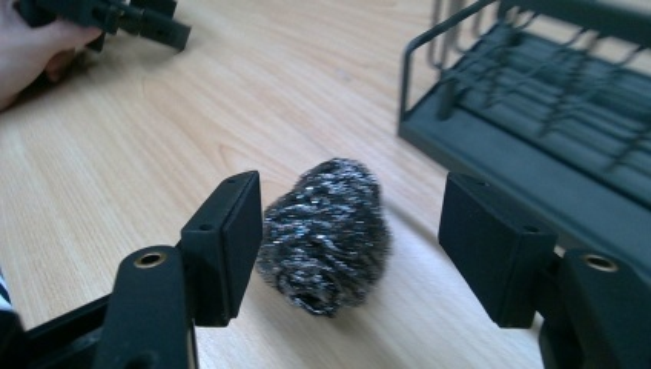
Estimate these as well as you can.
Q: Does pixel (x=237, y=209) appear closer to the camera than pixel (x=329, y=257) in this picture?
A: Yes
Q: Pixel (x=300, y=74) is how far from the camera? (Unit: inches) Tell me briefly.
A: It's 10.6 inches away.
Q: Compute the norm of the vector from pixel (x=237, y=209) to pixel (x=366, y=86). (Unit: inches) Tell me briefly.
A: I get 7.6 inches.
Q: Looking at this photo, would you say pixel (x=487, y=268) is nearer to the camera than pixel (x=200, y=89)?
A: Yes
